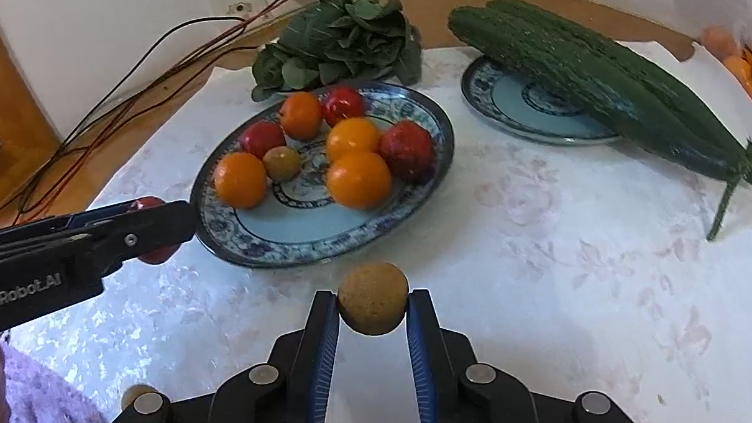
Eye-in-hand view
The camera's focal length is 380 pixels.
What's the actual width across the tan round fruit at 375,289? 2.1cm.
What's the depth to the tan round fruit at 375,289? 11.5cm.
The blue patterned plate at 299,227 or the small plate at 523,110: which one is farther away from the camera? The small plate.
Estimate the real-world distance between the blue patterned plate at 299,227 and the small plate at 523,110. 17.2cm.
